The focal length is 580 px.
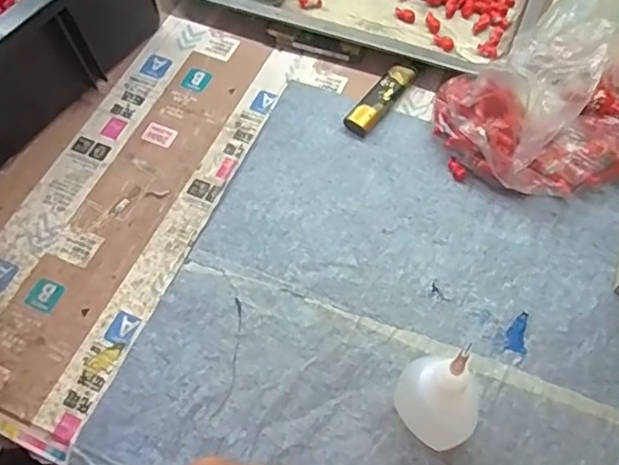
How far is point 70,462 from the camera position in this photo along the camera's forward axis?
1.087ft

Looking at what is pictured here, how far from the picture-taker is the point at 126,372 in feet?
1.15

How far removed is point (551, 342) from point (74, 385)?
0.927 feet

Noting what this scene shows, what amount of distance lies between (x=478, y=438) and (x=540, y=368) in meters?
0.06

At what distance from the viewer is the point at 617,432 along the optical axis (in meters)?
0.31

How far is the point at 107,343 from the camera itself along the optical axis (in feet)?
1.18

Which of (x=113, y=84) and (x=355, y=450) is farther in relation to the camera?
(x=113, y=84)

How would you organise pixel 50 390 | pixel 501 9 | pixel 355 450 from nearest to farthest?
pixel 355 450 < pixel 50 390 < pixel 501 9

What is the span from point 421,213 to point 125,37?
10.27 inches

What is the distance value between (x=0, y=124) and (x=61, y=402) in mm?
187

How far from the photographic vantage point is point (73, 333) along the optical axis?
0.36 meters

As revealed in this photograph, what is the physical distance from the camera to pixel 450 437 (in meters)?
0.29

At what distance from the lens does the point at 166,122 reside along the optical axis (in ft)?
1.44

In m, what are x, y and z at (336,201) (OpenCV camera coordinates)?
(0.019, -0.021, 0.391)

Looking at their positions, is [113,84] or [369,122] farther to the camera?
[113,84]

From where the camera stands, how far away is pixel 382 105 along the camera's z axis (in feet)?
1.36

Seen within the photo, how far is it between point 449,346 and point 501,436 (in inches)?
2.24

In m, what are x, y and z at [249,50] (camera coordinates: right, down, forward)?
(-0.046, -0.143, 0.466)

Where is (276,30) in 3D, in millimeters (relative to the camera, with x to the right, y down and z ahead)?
(-25, -156, 454)

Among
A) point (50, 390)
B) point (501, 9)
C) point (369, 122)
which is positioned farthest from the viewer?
point (501, 9)

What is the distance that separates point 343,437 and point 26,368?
0.634 feet

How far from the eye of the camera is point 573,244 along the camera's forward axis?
0.36 meters
